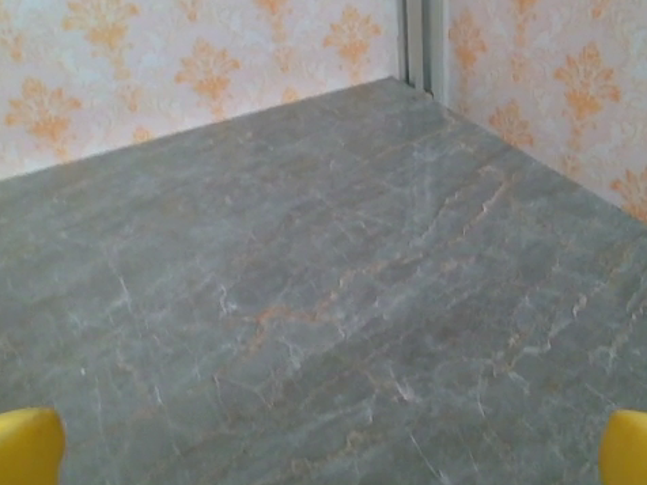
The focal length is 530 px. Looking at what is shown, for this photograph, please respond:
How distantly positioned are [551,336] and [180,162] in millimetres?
301

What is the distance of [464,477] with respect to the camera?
7.25 inches

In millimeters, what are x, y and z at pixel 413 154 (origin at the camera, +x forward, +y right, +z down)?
(381, 65, -63)

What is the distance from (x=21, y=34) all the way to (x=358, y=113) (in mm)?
273

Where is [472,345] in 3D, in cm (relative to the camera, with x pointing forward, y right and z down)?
(23.1, 6.5, 4.5)

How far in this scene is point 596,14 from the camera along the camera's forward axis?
1.105 feet

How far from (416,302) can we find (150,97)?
330mm

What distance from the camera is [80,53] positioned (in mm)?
433

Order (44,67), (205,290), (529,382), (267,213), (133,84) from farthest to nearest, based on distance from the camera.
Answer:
(133,84)
(44,67)
(267,213)
(205,290)
(529,382)

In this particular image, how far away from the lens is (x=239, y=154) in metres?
0.415

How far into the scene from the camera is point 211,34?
46.2cm

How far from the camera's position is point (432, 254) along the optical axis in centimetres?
28.6

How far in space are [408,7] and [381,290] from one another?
334mm

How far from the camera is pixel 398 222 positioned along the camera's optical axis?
314mm

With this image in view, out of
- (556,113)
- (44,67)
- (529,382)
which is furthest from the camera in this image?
(44,67)

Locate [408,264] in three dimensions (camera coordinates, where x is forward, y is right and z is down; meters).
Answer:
(0.282, 0.045, 0.012)

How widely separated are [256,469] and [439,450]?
68 millimetres

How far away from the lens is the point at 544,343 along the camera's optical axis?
0.228 meters

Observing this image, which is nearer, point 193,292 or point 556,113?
point 193,292

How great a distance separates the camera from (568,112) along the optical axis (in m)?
0.385

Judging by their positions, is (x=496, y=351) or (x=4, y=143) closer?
(x=496, y=351)

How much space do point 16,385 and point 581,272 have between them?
0.274 meters
